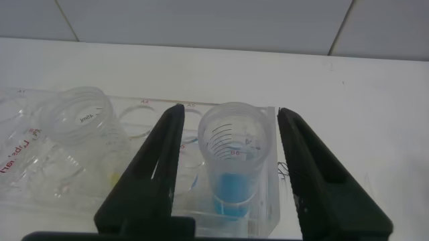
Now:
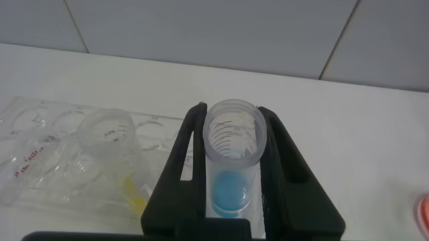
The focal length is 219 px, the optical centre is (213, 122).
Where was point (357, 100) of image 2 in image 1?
[372, 75]
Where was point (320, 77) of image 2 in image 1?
[329, 53]
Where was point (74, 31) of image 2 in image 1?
[61, 18]
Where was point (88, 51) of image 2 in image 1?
[78, 39]
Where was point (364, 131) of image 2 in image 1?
[382, 108]
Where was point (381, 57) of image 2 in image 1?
[399, 25]
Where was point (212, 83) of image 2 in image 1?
[212, 65]
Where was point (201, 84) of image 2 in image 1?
[199, 66]
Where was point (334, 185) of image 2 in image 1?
[351, 168]
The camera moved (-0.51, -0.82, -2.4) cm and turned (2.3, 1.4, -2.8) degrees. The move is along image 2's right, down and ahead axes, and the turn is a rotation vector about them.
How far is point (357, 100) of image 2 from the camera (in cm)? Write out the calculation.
Match in image 1: (372, 75)
Lens distortion: small
Corrected for the turn = (372, 75) rotated by (-2.3, -1.4, 2.8) degrees = (365, 92)
Parallax in x = 365 - 357 = 8 px, too small to triangulate
Estimated depth ≈ 32.3 cm
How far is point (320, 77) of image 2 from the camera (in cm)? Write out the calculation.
Match in image 1: (329, 53)
Lens distortion: small
Corrected for the turn = (329, 53) rotated by (-2.3, -1.4, 2.8) degrees = (324, 69)
Parallax in y = 69 - 77 = -8 px, too small to triangulate
Estimated depth ≈ 35.0 cm
